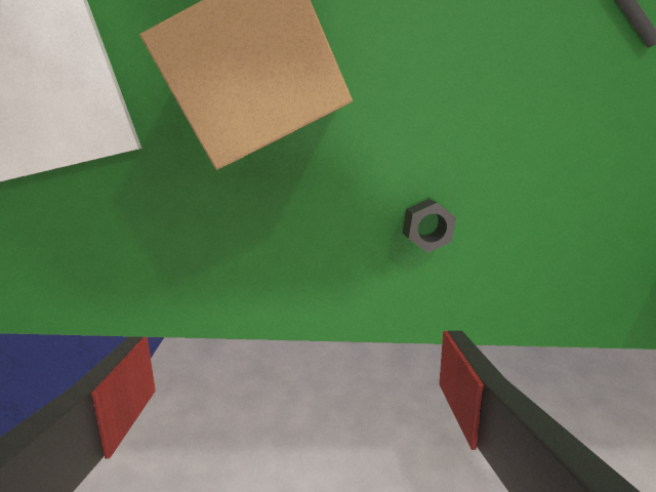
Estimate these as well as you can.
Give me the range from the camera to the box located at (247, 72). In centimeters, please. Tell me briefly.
13.7 cm.
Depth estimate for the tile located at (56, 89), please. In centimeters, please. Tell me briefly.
Its depth is about 18.4 cm.
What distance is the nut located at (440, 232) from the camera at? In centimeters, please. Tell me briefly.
Close to 21.9 cm.
